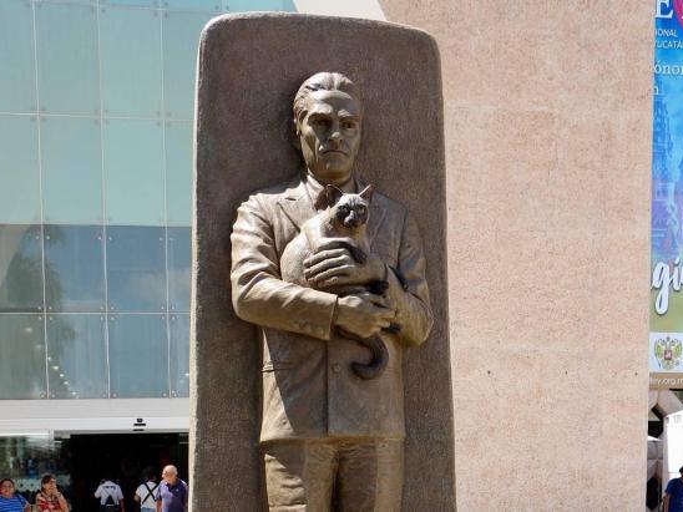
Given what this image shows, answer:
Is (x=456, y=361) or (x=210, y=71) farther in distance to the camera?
(x=456, y=361)

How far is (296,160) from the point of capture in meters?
4.34

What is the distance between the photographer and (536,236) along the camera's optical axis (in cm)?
998

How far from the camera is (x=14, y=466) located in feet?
38.7

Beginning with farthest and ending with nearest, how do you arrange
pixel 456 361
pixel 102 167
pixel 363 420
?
pixel 102 167
pixel 456 361
pixel 363 420

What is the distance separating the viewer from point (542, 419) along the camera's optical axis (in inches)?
391

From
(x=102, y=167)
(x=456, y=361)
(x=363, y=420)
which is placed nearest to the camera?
(x=363, y=420)

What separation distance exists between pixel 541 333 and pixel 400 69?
585 cm

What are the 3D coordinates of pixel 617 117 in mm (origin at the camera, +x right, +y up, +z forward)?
(2728, 1367, 10307)

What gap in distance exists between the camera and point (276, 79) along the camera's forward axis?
14.3 ft

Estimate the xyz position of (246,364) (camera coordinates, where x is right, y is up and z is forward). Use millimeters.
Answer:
(-384, -437, 4187)

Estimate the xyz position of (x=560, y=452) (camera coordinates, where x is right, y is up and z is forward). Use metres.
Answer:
(2.09, -1.88, 9.97)

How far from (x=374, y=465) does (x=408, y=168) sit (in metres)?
1.30

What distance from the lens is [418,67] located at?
4.54m

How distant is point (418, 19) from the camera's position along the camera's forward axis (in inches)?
386

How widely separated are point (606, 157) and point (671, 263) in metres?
7.22

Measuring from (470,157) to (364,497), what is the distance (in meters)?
6.34

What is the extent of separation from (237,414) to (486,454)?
19.6 ft

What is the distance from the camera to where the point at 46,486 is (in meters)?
9.92

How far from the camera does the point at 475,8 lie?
990cm

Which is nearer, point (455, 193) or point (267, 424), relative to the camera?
point (267, 424)

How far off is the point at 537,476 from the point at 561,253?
214 centimetres

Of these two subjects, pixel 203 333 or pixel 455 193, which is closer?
pixel 203 333
